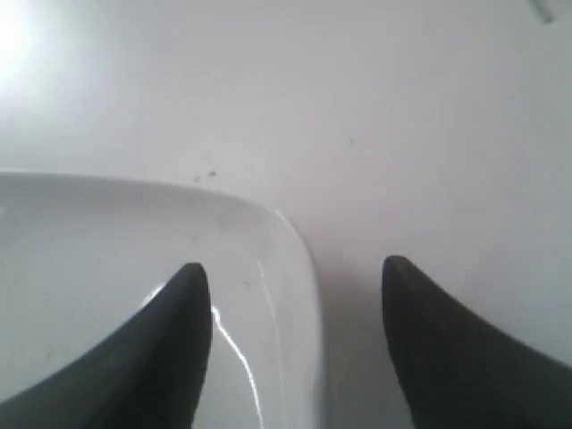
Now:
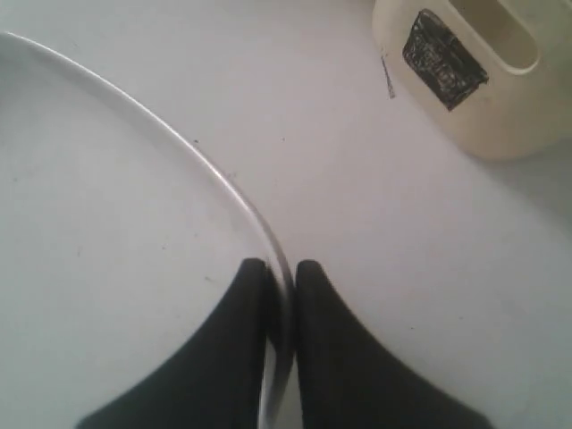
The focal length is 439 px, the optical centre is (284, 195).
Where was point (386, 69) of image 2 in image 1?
out of view
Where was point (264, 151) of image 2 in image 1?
[319, 142]
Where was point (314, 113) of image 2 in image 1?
[400, 63]
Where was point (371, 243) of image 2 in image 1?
[554, 289]
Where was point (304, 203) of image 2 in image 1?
[399, 222]
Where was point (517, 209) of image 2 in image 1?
out of view
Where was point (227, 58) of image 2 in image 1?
[254, 13]
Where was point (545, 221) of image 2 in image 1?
out of view
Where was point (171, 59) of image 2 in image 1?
[177, 35]
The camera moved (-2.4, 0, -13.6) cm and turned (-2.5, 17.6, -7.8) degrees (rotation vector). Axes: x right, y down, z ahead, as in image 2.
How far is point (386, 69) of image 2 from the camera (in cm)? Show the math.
Match in image 1: out of view, so can't triangulate
Depth ≈ 34.5 cm
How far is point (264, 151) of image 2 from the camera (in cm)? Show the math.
Match in image 1: (319, 142)
Lens distortion: small
Without the rotation = (319, 142) rotated by (2.5, -17.6, 7.8) degrees = (191, 117)
Parallax in x = 191 - 264 = -73 px
Pixels from centre = 191 - 284 = -93 px
Depth = (focal length · move right - pixels from centre · move ahead) / parallax = (439 · (-2.4) - (-93) · (-13.6)) / (-73) = (-1053.6 - 1264.8) / (-73) = -2318.4 / (-73) = 31.8 cm
